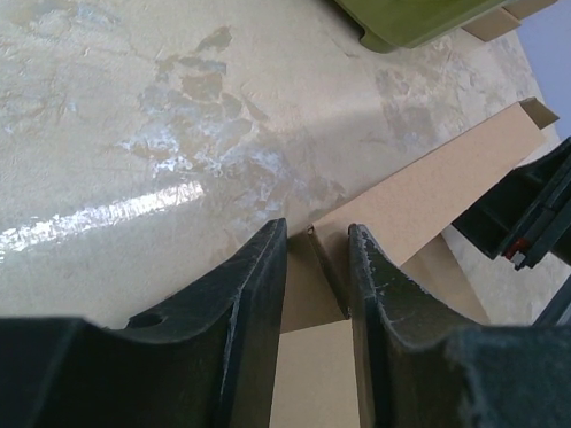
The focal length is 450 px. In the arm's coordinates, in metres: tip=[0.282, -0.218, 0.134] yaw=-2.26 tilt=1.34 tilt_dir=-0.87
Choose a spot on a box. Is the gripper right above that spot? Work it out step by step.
Box: at (426, 189)
Going straight down, the gripper lands at: (312, 233)
Offset right in the picture ~ 0.054 m
Offset up in the picture ~ 0.027 m
Picture right, in the arm's axes = (cos(yaw), sin(yaw)) = (cos(-2.26), sin(-2.26)) = (-0.636, -0.772)
Picture up, in the arm's axes = (-sin(yaw), cos(yaw)) = (0.772, -0.636)
Move = offset right * picture right + offset up * picture up = 0.054 * (-0.636, -0.772) + 0.027 * (0.772, -0.636) = (-0.013, -0.059) m
Target = tip + move = (0.282, -0.218) + (-0.013, -0.059) = (0.269, -0.277) m
Length of the move = sqrt((-0.013)**2 + (-0.059)**2) = 0.060 m
Lined up (within 0.02 m)? 0.060 >= 0.02, so no
